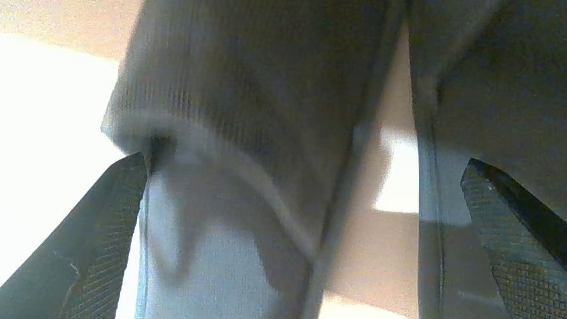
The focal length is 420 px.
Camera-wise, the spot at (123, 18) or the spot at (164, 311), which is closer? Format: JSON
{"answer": "spot at (164, 311)"}

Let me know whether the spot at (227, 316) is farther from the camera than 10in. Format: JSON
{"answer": false}

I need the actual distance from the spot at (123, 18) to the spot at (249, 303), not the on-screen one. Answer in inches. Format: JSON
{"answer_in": 5.1}

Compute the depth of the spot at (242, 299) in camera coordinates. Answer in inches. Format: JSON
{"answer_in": 5.4}

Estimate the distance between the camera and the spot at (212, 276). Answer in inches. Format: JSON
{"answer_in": 5.5}

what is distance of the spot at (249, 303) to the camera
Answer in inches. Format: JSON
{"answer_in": 5.4}

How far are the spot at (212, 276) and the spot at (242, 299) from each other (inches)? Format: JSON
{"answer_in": 0.5}

